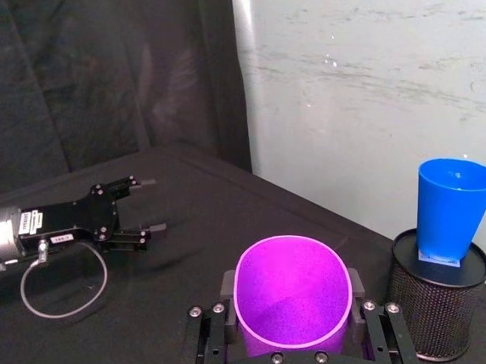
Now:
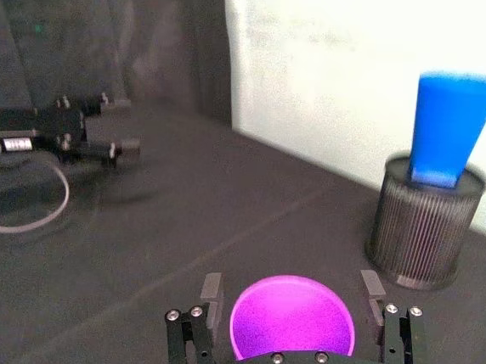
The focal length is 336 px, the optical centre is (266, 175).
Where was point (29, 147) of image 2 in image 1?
[71, 238]
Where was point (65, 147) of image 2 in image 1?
[102, 238]
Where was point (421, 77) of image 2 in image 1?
[421, 168]
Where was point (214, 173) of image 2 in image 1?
[235, 230]
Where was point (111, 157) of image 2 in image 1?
[142, 242]
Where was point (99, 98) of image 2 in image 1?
[128, 180]
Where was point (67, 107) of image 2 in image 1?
[100, 193]
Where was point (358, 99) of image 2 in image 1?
[371, 132]
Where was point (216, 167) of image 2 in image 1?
[237, 222]
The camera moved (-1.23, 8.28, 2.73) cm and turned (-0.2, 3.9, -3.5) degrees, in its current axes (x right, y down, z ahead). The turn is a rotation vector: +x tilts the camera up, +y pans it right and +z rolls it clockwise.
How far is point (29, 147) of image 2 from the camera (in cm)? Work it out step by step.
Same point in image 1: (71, 238)
Lens distortion: small
Without the rotation = (71, 238) rotated by (0.2, -3.9, 3.5) degrees = (36, 226)
Parallax in y = 226 - 147 = 79 px
Pixels from centre = 226 - 175 = 51 px
Depth = (focal length * move down - pixels from centre * move ahead) / parallax = (336 * 8.28 - 51 * 2.73) / 79 = (2782.08 - 139.23) / 79 = 2642.85 / 79 = 33.5 cm
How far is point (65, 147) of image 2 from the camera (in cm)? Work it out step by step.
Same point in image 1: (102, 238)
Lens distortion: small
Without the rotation = (102, 238) rotated by (0.2, -3.9, 3.5) degrees = (69, 228)
Parallax in y = 228 - 147 = 81 px
Pixels from centre = 228 - 175 = 53 px
Depth = (focal length * move down - pixels from centre * move ahead) / parallax = (336 * 8.28 - 53 * 2.73) / 81 = (2782.08 - 144.69) / 81 = 2637.39 / 81 = 32.6 cm
